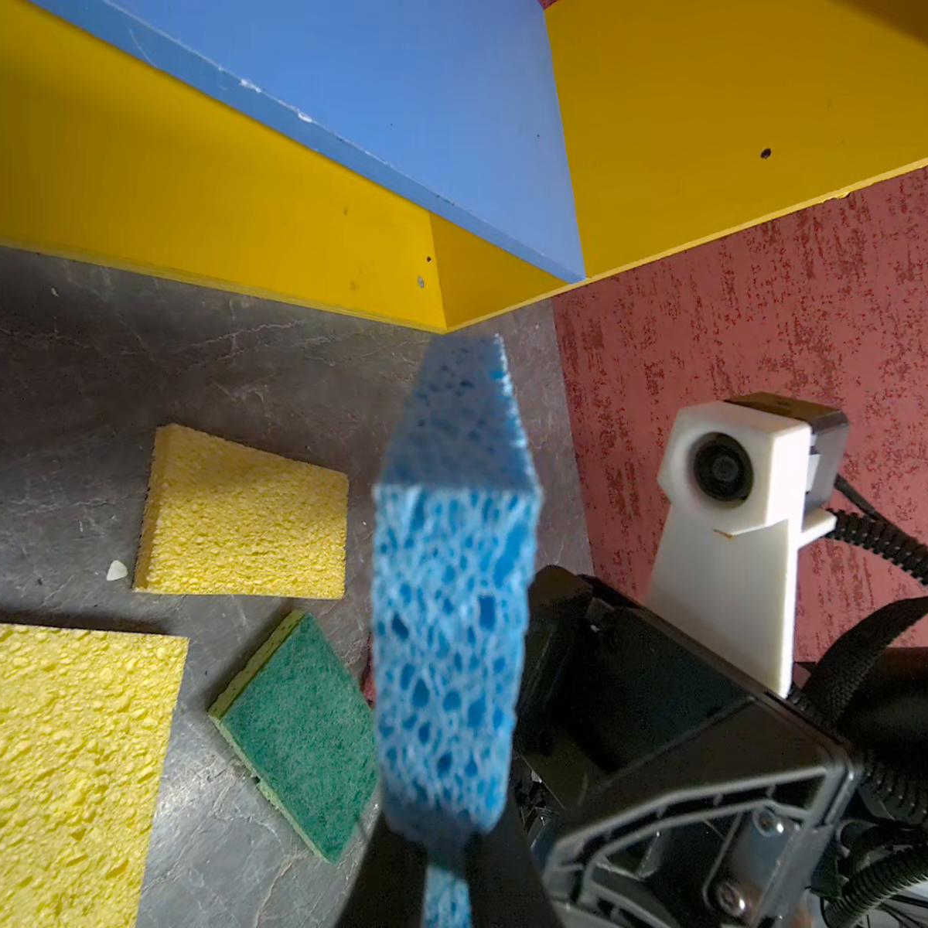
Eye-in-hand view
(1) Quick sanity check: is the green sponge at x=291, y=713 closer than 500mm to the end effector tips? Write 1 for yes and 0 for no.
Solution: 1
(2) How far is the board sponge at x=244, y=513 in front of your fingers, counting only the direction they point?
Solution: 7.1in.
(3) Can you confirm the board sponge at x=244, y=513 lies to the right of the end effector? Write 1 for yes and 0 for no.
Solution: 0
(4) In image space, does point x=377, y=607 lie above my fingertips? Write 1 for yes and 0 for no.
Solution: 1.
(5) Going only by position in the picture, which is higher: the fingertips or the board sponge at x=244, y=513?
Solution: The board sponge at x=244, y=513.
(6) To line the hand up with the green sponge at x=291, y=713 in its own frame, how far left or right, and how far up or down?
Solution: 3.3in to the left; 6.1in down.
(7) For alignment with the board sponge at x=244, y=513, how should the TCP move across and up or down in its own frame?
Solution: 4.2in to the left; 2.5in down.
